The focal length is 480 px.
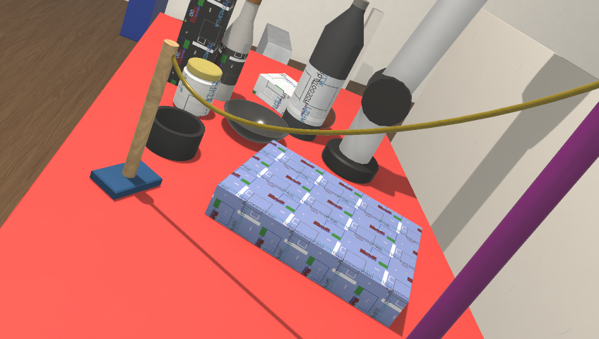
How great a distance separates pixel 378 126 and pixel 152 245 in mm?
521

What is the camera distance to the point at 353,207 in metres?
0.787

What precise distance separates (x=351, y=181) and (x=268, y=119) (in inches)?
8.52

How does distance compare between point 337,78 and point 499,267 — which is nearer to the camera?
point 499,267

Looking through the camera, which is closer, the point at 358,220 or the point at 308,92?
the point at 358,220

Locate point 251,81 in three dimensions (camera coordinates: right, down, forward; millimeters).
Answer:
(-120, -221, 1215)

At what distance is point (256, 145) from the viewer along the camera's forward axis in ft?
3.097

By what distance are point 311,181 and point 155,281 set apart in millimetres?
325

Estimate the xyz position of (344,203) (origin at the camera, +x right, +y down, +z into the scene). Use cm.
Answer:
(7.3, 5.5, 78.5)

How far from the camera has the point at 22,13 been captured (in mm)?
2446

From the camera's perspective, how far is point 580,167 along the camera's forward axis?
380 millimetres

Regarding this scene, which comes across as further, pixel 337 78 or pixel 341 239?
pixel 337 78

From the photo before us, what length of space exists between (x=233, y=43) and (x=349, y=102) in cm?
53.0

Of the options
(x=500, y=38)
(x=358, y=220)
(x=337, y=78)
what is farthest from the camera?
(x=500, y=38)

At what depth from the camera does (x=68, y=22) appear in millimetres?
2593

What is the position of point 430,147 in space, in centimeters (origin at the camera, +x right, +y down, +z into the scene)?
(37.3, -6.1, 137.5)

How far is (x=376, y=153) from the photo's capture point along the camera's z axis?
1.178 m

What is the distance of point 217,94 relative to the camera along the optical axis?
1.028 metres

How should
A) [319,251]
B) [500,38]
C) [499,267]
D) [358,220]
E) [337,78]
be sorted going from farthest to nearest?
[500,38]
[337,78]
[358,220]
[319,251]
[499,267]

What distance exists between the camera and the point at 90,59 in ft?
7.707

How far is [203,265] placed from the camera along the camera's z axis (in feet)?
2.007

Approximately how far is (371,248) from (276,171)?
0.192 meters

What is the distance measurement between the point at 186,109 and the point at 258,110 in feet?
0.536
